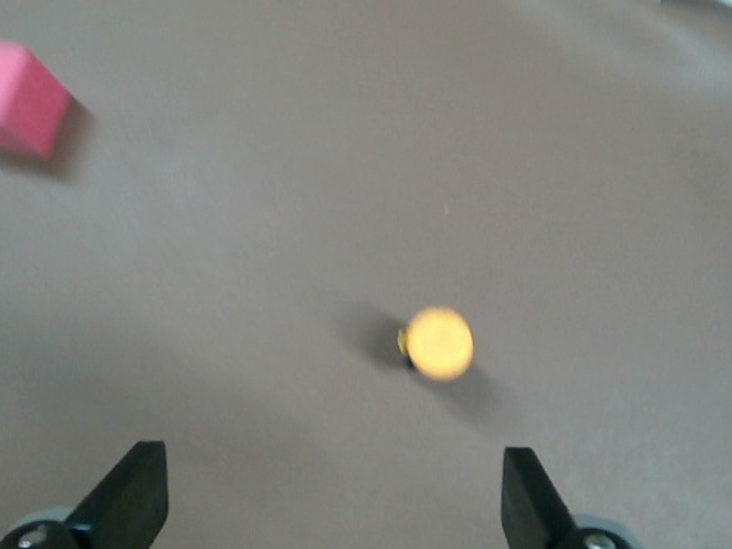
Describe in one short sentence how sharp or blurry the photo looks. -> The photo looks soft and somewhat blurry.
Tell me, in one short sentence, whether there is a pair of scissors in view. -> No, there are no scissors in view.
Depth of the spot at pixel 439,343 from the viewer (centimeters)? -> Relative to the camera, the spot at pixel 439,343 sits at a depth of 33.8 cm.
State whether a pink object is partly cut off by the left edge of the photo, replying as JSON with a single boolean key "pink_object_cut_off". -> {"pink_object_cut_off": true}
